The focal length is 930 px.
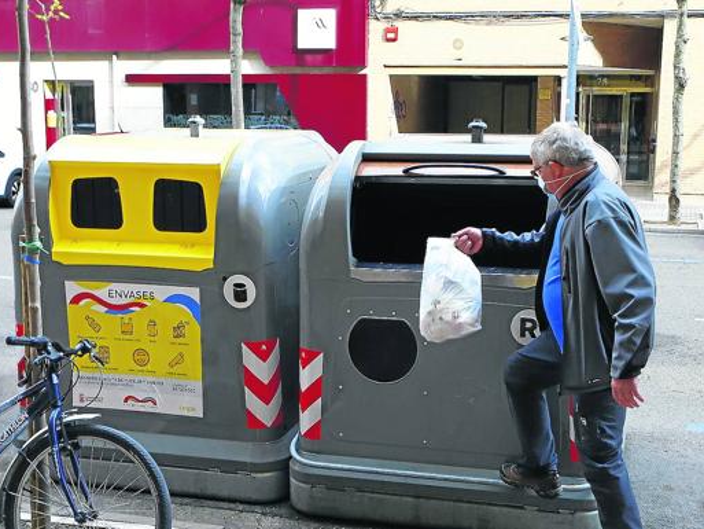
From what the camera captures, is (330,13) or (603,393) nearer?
(603,393)

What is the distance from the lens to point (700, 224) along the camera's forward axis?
16419 mm

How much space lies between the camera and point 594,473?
11.1ft

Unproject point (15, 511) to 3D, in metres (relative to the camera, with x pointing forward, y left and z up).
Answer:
(3.52, 1.27, -0.93)

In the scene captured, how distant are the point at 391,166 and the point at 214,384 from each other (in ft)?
4.25

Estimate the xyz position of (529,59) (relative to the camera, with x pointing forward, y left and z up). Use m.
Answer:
(19.94, -3.77, 4.36)

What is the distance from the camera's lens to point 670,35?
1898cm

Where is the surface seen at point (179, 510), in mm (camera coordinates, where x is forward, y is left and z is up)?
(4317, 800, -1137)

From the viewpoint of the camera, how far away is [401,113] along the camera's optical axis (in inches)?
860

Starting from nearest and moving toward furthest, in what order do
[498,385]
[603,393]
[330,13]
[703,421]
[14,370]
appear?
[603,393] < [498,385] < [703,421] < [14,370] < [330,13]

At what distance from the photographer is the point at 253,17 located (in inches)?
852

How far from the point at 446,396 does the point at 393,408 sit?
25 centimetres

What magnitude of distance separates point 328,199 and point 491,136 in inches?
53.1

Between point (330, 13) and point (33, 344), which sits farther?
point (330, 13)

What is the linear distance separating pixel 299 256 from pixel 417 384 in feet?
2.50

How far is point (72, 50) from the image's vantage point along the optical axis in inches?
910

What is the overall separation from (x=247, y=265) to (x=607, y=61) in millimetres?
17998

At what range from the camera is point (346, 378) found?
4129 millimetres

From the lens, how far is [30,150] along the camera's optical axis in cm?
339

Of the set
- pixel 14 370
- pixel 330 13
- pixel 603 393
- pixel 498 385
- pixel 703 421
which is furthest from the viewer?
pixel 330 13

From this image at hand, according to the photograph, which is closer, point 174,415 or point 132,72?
point 174,415

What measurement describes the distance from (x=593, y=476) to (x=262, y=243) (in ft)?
5.67

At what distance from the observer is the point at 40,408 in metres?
3.44
